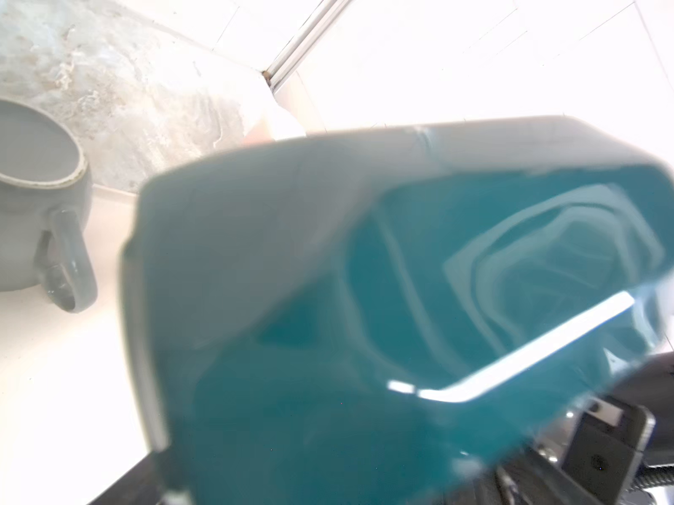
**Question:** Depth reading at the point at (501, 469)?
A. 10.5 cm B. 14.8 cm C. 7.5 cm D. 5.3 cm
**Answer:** C

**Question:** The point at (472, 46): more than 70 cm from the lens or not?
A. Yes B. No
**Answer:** B

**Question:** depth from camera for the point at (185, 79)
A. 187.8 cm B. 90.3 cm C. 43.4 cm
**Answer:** C

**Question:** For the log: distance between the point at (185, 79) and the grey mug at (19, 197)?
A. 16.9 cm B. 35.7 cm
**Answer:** B

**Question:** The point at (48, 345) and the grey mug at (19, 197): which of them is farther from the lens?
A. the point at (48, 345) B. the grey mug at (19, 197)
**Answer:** A

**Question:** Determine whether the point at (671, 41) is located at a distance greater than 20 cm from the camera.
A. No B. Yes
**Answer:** B

